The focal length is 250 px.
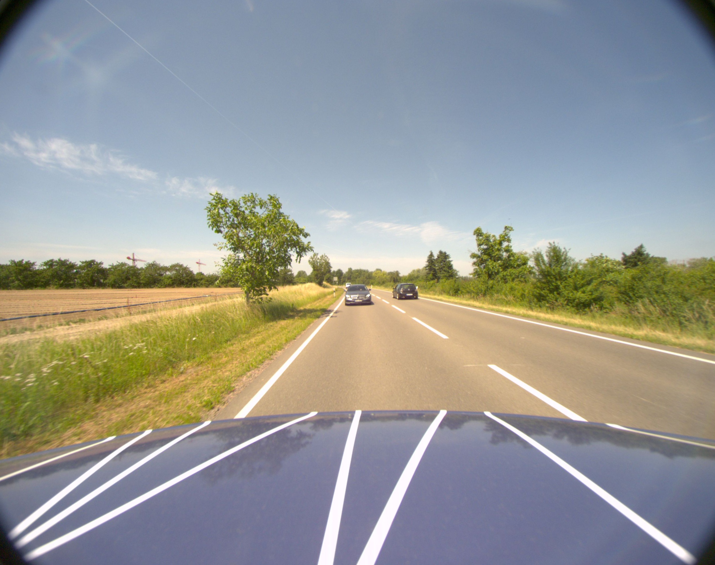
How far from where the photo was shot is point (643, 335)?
23.4 ft

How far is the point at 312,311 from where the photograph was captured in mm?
15470

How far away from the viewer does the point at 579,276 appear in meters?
11.0

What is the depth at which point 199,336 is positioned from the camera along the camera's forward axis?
7.39 m

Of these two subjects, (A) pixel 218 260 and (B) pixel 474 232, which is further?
(B) pixel 474 232

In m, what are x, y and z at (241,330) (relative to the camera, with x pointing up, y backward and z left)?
(-1.54, -8.58, 4.02)

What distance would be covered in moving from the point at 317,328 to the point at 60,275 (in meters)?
69.9

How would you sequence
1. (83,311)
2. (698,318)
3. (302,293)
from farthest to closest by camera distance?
1. (302,293)
2. (83,311)
3. (698,318)

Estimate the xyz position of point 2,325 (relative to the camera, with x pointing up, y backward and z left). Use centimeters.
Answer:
(-160, -990, 1406)

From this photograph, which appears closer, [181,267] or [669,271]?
[669,271]

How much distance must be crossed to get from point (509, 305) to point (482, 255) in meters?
7.61

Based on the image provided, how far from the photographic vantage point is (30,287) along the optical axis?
48.0m

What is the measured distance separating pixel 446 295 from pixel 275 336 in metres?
18.7

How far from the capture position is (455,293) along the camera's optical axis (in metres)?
25.4

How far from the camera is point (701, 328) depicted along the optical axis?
22.4 ft

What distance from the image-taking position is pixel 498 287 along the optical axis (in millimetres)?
16587

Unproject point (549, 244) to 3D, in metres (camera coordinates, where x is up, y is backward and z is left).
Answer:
(1.91, -11.85, -9.01)

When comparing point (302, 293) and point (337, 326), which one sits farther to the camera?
point (302, 293)

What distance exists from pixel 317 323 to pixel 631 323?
12009 millimetres

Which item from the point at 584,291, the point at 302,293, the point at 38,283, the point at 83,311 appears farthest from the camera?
the point at 38,283

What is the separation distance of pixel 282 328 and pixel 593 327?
1101 centimetres

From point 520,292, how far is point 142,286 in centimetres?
7038

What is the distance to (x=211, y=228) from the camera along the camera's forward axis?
9.86 meters
